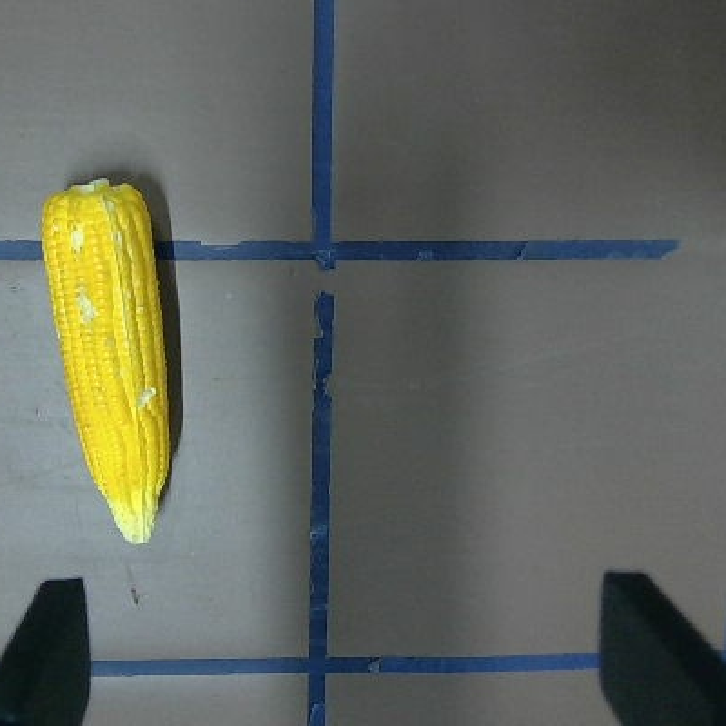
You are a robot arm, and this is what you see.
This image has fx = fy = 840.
1. Find: distance between gripper tips and the corn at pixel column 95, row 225. [centimetres] Return JSON.
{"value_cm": 25.1}
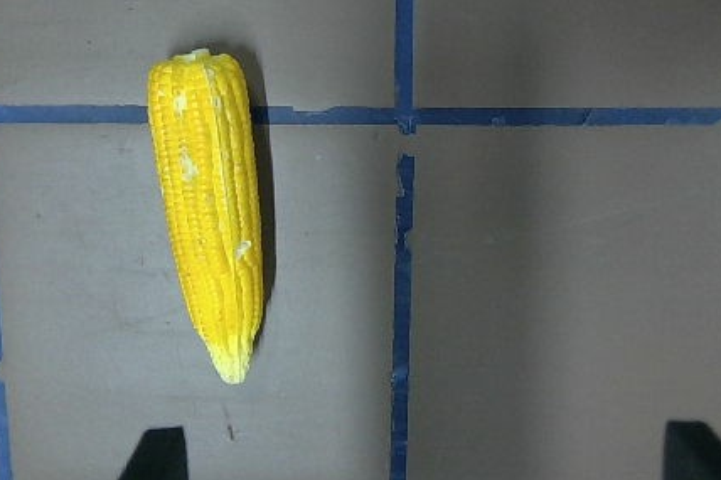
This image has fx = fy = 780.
2. Find: distance between gripper tips and the corn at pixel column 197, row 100. [centimetres] Return JSON.
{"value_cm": 25.7}
